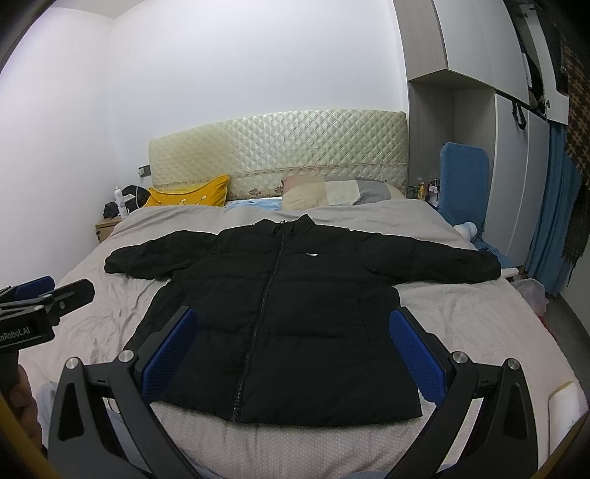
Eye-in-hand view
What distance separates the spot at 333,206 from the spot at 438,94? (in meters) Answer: 1.112
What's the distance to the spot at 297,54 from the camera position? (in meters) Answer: 1.049
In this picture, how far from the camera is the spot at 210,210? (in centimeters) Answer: 108.7
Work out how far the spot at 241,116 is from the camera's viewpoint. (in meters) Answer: 1.250
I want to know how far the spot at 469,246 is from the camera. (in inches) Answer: 25.6
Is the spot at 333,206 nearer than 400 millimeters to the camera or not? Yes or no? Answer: No.
